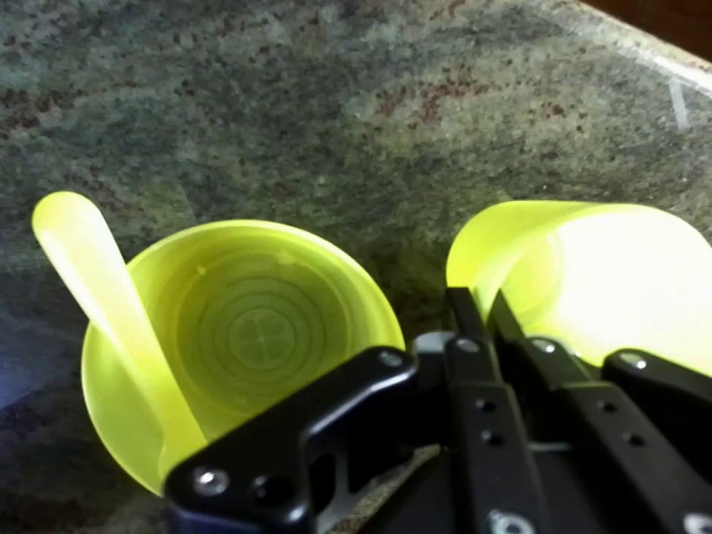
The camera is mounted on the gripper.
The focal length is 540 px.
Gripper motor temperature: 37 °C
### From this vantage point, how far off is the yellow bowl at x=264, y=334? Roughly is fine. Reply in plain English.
About 25 centimeters.

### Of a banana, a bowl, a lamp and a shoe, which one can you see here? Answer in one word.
Bowl

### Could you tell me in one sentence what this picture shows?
A black robot gripper is at a yellow-green cup lying on its side on a mottled stone-like surface, next to a matching bowl with a utensil resting in it.

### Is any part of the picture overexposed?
Yes, on the right side

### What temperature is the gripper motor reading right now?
37 °C

